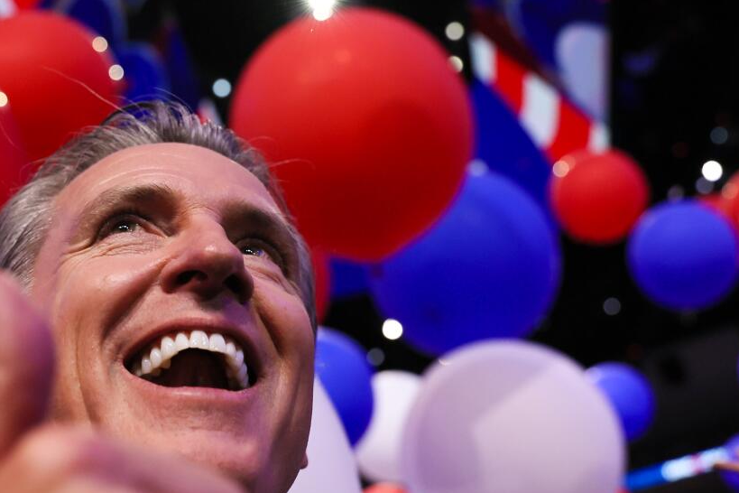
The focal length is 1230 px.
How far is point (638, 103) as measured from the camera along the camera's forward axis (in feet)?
28.2

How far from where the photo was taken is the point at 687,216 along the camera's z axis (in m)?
5.22

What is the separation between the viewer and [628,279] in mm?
12164

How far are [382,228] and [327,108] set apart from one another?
13.2 inches

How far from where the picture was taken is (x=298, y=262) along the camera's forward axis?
1206 mm

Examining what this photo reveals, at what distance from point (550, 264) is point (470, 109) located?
1.15 meters

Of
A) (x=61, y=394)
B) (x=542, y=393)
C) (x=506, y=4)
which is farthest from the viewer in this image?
(x=506, y=4)

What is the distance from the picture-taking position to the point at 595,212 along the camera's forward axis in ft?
16.4

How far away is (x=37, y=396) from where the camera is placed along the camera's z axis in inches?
17.2

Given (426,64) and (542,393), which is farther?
(542,393)

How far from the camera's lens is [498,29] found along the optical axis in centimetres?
731

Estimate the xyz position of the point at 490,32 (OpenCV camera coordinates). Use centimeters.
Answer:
(70, -127, 733)

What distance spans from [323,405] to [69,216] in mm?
727

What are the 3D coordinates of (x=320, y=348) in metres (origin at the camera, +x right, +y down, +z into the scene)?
(-0.14, 0.28, 3.43)

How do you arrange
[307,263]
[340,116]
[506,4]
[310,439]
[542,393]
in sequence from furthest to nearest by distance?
[506,4] → [542,393] → [340,116] → [310,439] → [307,263]

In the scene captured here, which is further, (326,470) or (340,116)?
(340,116)

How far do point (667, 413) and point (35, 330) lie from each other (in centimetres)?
1353

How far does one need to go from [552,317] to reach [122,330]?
472 inches

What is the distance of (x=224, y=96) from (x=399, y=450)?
3968 mm

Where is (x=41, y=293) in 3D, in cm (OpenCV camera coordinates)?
(-30, 4, 109)

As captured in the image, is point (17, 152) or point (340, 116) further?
point (340, 116)

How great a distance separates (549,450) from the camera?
11.3 feet

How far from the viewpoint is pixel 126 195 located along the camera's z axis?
1.10 metres
